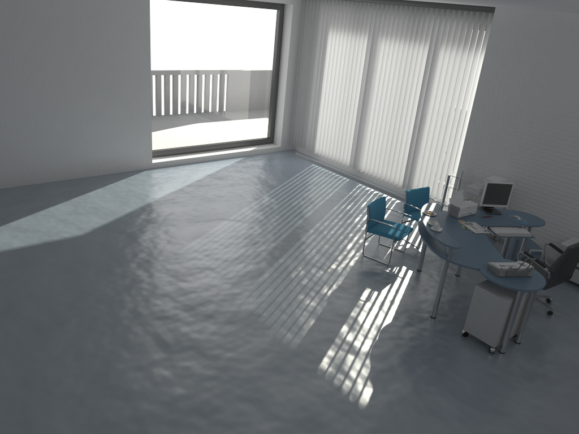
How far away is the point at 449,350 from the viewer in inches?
194

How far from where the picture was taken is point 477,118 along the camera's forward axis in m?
7.49

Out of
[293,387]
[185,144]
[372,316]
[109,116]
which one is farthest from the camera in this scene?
[185,144]

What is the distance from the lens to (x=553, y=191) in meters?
6.84

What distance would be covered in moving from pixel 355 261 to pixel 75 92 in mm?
5062

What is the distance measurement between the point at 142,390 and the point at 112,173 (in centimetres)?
542

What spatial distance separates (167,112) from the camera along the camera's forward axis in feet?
30.4

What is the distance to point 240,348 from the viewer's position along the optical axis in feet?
15.3

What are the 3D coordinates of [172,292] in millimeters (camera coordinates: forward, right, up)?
(5428, -1264, -817)

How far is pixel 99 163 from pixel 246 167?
2.66 metres

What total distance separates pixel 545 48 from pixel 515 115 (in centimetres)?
92

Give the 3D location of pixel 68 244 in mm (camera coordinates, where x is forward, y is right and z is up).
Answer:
(6199, -2737, -339)

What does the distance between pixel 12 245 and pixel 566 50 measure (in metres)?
7.30

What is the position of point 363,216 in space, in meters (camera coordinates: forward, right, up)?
(7.94, 1.18, 0.01)

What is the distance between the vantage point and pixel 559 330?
544 centimetres

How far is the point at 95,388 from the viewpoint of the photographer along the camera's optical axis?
4.04 m

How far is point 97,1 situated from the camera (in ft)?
24.7

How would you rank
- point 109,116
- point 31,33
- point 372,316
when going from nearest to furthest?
point 372,316, point 31,33, point 109,116

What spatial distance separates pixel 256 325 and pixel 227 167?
5068 millimetres

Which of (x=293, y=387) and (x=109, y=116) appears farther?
(x=109, y=116)

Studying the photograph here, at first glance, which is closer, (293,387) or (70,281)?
(293,387)

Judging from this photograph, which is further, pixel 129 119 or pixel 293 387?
pixel 129 119

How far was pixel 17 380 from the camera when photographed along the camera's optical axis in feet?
13.3
